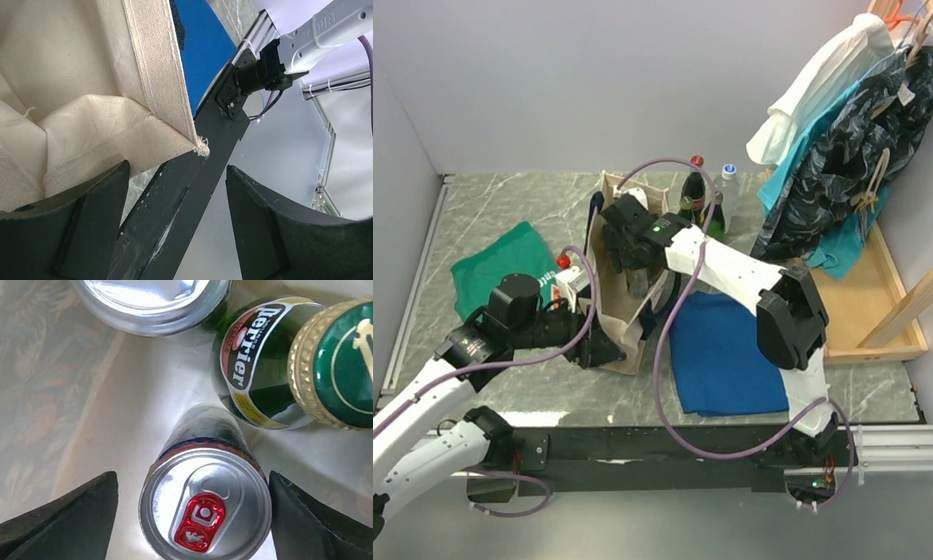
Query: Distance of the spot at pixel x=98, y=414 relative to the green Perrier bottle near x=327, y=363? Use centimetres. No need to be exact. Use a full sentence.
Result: The real-world distance between the green Perrier bottle near x=327, y=363 and the spot at pixel x=98, y=414 is approximately 22 centimeters.
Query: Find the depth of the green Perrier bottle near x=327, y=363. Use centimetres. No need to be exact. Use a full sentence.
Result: Along the camera's viewing axis, the green Perrier bottle near x=327, y=363 is 7 centimeters out.
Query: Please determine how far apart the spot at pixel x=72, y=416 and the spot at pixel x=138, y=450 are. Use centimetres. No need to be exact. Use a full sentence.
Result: The direct distance between the spot at pixel x=72, y=416 and the spot at pixel x=138, y=450 works out to 6 centimeters.
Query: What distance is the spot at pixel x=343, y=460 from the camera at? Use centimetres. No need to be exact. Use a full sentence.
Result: The camera sees the spot at pixel x=343, y=460 at a depth of 14 centimeters.
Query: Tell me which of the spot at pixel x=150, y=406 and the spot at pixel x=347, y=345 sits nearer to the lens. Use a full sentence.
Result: Out of the spot at pixel x=150, y=406 and the spot at pixel x=347, y=345, closest to the camera is the spot at pixel x=347, y=345.
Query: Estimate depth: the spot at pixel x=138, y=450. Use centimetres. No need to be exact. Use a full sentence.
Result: Seen from the camera, the spot at pixel x=138, y=450 lies at a depth of 26 centimeters.
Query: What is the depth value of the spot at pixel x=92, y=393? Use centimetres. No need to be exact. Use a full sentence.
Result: Seen from the camera, the spot at pixel x=92, y=393 lies at a depth of 25 centimeters.
